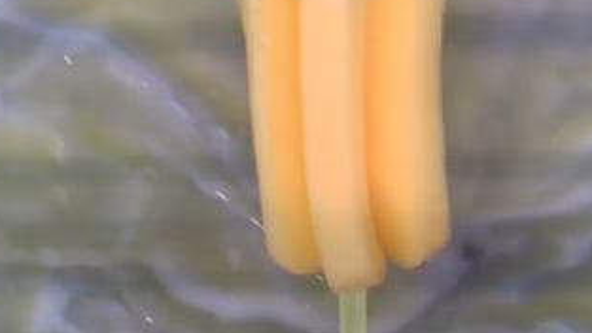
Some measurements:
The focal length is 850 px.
- additional distance the spot at pixel column 33, row 296 beyond the spot at pixel column 551, row 97: 0.057 meters
- range the spot at pixel column 411, row 301 to the spot at pixel column 110, row 212: 0.097 meters
- depth of the spot at pixel column 110, row 212: 0.266 meters
- depth of the spot at pixel column 33, row 284: 0.283 meters
- the spot at pixel column 451, row 288 distance to camera: 0.262 meters
- the spot at pixel column 411, row 301 depth (from camera): 0.266 meters
- the spot at pixel column 471, row 313 distance to camera: 0.265 meters
